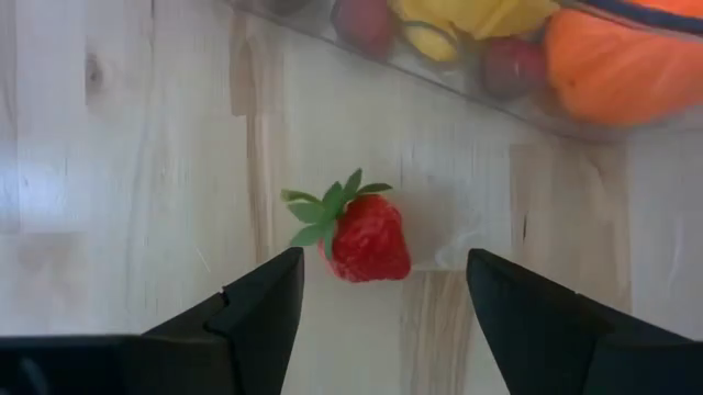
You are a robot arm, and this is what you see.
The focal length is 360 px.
The strawberry at <366, 238> is at a depth of 12.2 centimeters.
The camera sees pixel <618, 205> at a depth of 13.3 centimeters.
The estimated depth of pixel <513, 98> from the camera is 13.5 centimeters.
The Euclidean distance from the strawberry at <366, 238> to pixel <175, 126> measures 9.5 centimeters.
From the lens, pixel <155, 307> is about 15.0 centimeters away.
The camera is separated from pixel <180, 252> by 14.8 centimeters.
distance from pixel <618, 205> to pixel <180, 252> is roughly 17.5 centimeters
